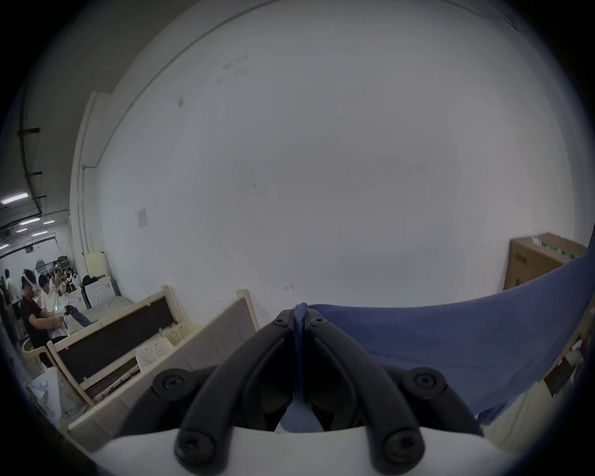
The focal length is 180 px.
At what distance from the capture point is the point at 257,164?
2.613 ft

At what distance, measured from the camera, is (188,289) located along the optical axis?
1140 mm

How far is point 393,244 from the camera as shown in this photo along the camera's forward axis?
68.6 centimetres

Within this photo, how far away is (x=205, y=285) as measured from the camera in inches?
41.82

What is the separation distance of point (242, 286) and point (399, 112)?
1.202 metres

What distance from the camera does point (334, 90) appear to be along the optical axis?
620 mm

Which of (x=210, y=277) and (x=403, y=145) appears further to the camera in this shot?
(x=210, y=277)

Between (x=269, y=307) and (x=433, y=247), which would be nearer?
(x=433, y=247)

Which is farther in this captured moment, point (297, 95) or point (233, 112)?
point (233, 112)

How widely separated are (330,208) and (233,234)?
53.0 centimetres

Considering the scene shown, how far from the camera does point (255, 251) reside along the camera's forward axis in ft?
2.917

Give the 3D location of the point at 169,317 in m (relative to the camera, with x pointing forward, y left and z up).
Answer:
(1.165, 1.104, -0.683)

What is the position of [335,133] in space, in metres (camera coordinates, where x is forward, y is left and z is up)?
(0.667, -0.163, 0.456)

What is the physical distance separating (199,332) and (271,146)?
88.9cm

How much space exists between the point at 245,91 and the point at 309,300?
1.200 metres

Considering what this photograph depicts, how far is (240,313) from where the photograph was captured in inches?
33.98

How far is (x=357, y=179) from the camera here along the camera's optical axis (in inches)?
26.85

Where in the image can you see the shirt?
(451, 342)
